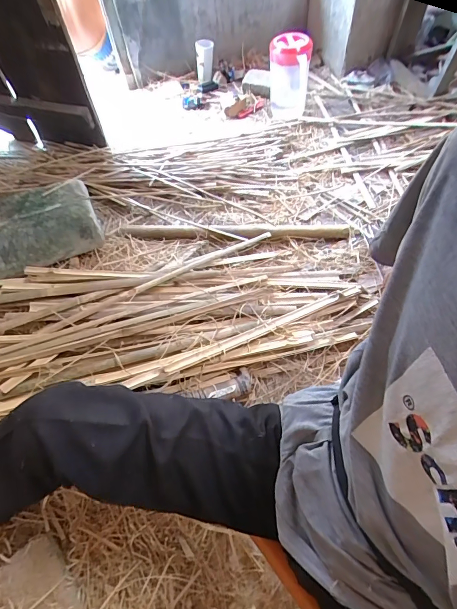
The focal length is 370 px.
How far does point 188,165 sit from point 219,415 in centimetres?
100.9

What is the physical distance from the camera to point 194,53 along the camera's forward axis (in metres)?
1.518

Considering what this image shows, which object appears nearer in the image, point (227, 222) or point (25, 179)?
point (227, 222)

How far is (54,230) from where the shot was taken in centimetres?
103.3

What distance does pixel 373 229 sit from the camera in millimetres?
1130

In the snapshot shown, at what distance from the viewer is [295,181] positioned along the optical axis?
1267 mm

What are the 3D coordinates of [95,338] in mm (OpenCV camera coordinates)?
(-314, 80, 865)

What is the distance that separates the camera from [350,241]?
1.103 metres

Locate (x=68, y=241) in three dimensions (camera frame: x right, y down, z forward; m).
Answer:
(-0.458, -0.179, 1.047)

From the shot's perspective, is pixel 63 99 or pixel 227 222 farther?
pixel 63 99

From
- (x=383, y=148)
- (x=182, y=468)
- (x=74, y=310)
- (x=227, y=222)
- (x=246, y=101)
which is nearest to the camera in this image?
(x=182, y=468)

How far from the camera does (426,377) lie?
29.0cm

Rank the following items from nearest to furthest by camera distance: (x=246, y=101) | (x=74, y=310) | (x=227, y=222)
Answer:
(x=74, y=310)
(x=227, y=222)
(x=246, y=101)

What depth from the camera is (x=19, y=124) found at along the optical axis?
150.5 centimetres

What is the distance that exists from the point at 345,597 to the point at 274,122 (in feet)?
4.919

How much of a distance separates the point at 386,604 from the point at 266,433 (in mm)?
218

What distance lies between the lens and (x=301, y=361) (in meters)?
0.885

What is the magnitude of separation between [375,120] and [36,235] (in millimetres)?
1297

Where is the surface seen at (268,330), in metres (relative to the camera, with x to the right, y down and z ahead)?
(0.098, 0.065, 0.902)

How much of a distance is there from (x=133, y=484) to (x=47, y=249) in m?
0.790

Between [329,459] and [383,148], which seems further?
[383,148]

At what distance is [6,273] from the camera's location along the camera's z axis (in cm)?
103.6

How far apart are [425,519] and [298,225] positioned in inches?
36.77
